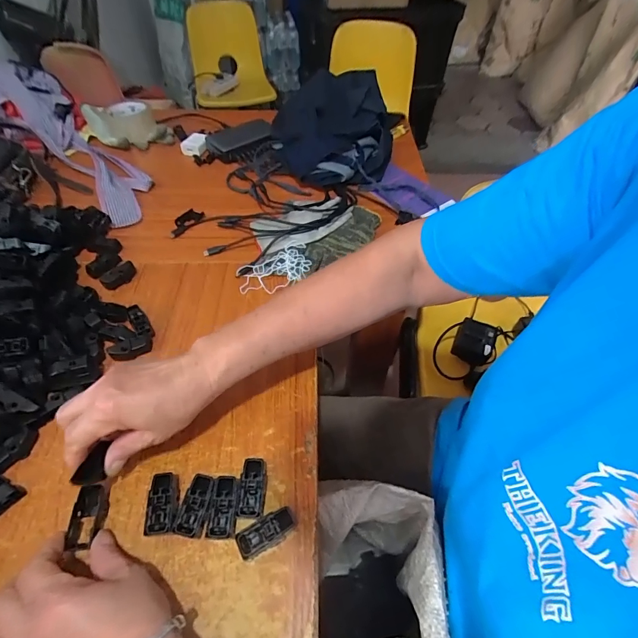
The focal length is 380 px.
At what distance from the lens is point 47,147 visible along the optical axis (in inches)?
27.44

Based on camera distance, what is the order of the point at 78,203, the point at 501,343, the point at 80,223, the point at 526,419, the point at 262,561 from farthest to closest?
1. the point at 501,343
2. the point at 78,203
3. the point at 80,223
4. the point at 262,561
5. the point at 526,419

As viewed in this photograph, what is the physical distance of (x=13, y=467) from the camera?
0.366 m

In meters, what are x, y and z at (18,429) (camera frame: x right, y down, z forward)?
(-0.292, 0.107, 0.369)

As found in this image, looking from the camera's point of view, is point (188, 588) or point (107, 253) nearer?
point (188, 588)

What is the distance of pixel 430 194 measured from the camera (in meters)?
0.658

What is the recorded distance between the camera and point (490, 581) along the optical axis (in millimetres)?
268

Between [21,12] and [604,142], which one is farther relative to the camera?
[21,12]

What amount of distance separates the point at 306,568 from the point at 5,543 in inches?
10.27

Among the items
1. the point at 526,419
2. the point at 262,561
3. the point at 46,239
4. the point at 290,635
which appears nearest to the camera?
the point at 526,419

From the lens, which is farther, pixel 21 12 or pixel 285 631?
pixel 21 12

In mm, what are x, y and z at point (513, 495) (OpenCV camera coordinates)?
(130, 118, 254)

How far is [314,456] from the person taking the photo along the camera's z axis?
0.378 metres

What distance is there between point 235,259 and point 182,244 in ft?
0.288

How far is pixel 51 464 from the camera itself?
36.9 centimetres

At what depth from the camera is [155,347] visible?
1.501 ft

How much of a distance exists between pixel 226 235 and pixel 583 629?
0.555 meters

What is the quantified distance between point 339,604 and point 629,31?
2746 millimetres

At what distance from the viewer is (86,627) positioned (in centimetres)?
24.5

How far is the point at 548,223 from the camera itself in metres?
0.254

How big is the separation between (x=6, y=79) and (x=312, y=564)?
956 mm

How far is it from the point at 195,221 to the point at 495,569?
0.564 m

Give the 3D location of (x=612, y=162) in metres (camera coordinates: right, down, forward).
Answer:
(0.167, -0.089, 0.217)
